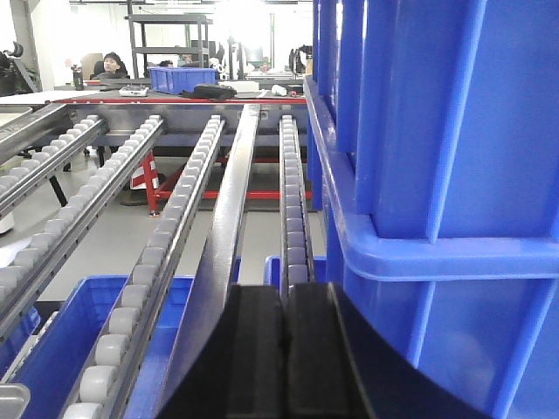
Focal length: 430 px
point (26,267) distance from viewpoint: 0.511 m.
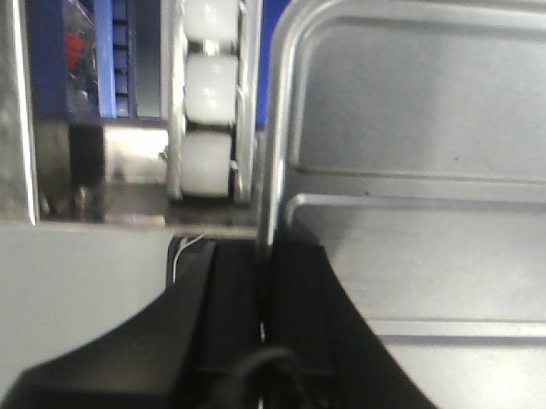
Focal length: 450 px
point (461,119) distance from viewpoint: 0.120 m.
